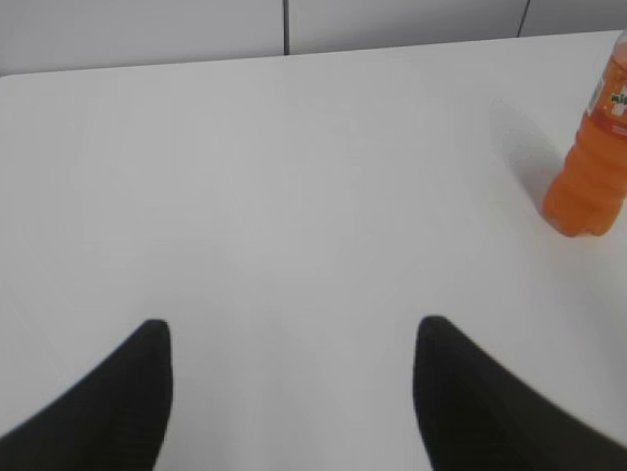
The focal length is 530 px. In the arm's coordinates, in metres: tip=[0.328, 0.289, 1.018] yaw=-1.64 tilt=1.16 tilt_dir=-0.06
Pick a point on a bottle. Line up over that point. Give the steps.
Bottle: pixel (589, 165)
Spot straight below the gripper: below the image
Offset right in the image ≈ 0.241 m
Offset up in the image ≈ 0.269 m
Image right, in the arm's axes = (cos(yaw), sin(yaw)) = (cos(-1.64), sin(-1.64)) = (-0.069, -0.998)
Image up, in the arm's axes = (-sin(yaw), cos(yaw)) = (0.998, -0.069)
Move = offset right · image right + offset up · image up = 0.241 · (-0.069, -0.998) + 0.269 · (0.998, -0.069) = (0.252, -0.259) m
New position = tip + move = (0.328, 0.289) + (0.252, -0.259) = (0.580, 0.030) m
Length of the move = √(0.252² + (-0.259)²) = 0.361 m
Lined up before moving (within 0.02 m)? 0.361 ≥ 0.02, so no
